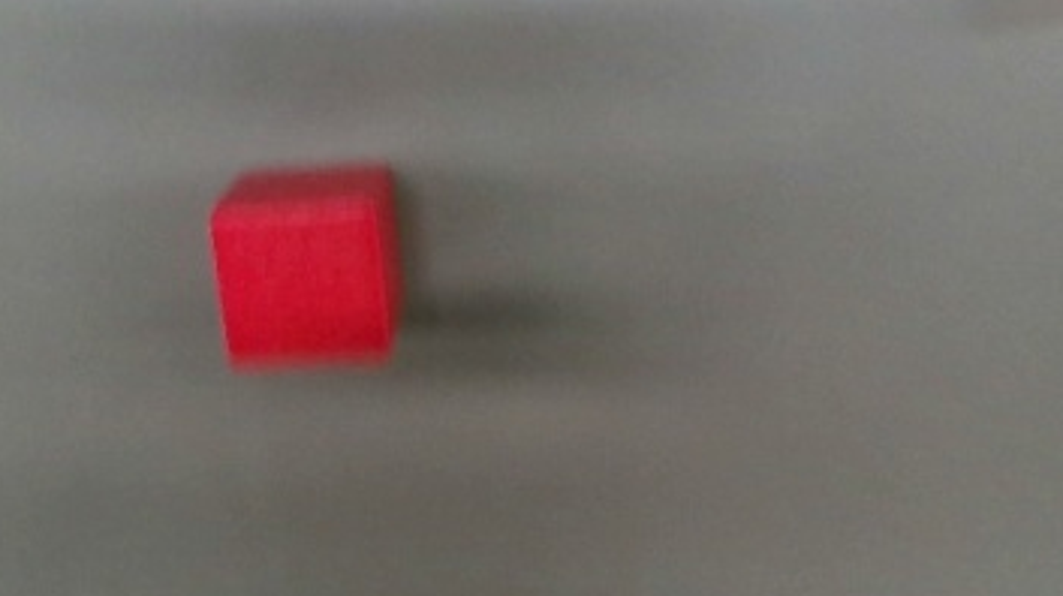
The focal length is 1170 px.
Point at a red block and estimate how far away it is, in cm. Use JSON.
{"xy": [302, 239], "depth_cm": 33.1}
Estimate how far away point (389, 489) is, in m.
0.41
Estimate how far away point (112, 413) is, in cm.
40.5
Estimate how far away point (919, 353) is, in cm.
39.6
